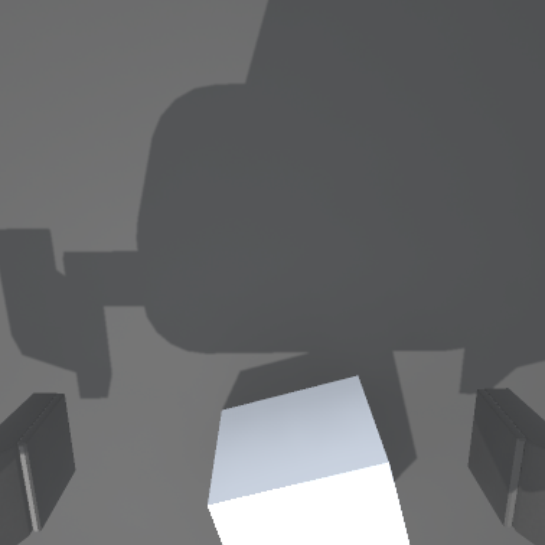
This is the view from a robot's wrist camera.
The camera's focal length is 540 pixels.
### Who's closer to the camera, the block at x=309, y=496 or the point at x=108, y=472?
the block at x=309, y=496

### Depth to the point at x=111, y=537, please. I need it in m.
0.173 meters

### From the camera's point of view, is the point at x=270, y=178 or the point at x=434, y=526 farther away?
the point at x=434, y=526

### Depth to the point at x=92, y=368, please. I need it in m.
0.156 meters

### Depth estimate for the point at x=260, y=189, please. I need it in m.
0.143 meters

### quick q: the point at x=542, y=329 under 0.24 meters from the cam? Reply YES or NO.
YES

